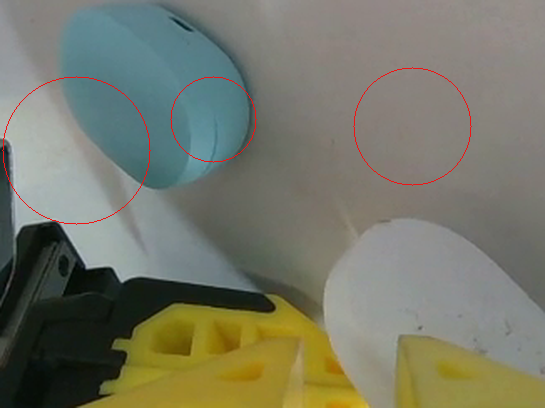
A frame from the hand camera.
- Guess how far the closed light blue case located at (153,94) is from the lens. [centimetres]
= 16.3
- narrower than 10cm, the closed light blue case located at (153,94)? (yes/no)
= yes
